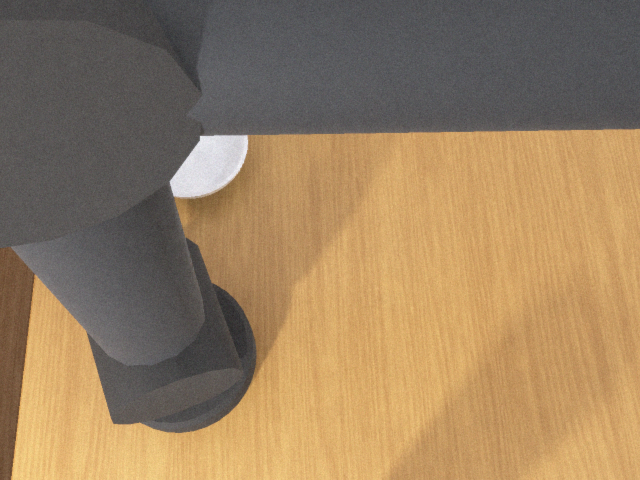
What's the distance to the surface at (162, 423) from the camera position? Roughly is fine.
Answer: It's 490mm away.
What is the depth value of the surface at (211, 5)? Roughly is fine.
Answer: Approximately 153mm.
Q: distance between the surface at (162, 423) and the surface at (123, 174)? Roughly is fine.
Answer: Close to 348mm.
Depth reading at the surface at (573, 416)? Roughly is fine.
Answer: Approximately 522mm.
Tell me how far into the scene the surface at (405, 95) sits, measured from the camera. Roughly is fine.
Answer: It's 173mm away.
